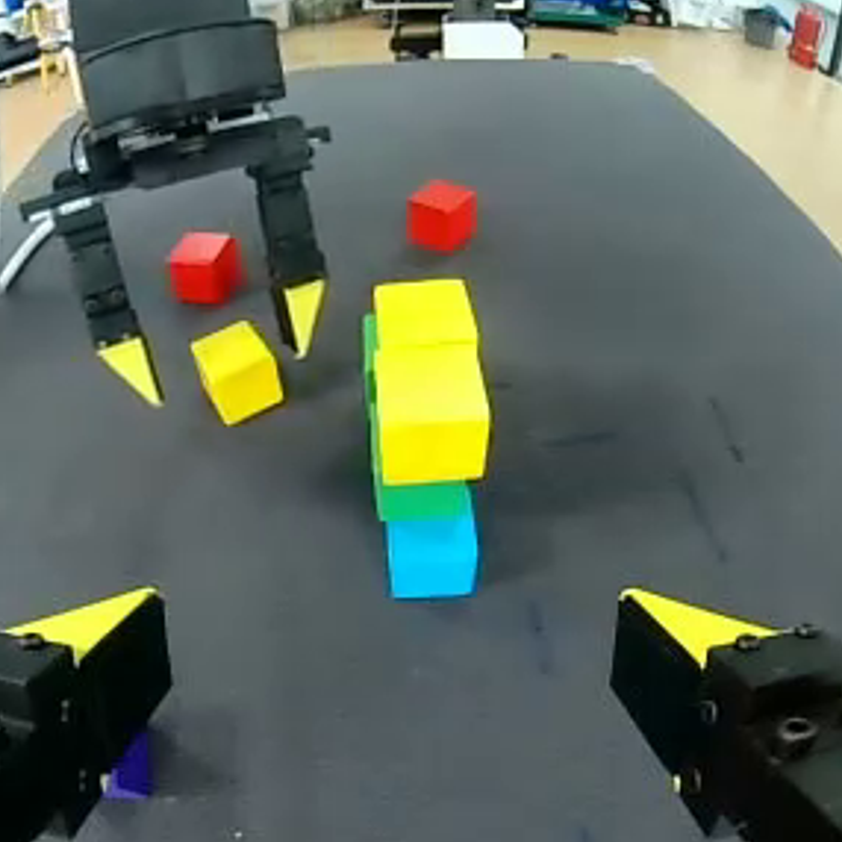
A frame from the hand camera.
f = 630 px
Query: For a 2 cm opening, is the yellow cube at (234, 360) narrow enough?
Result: no
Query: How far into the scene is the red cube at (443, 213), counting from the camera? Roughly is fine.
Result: 35 cm
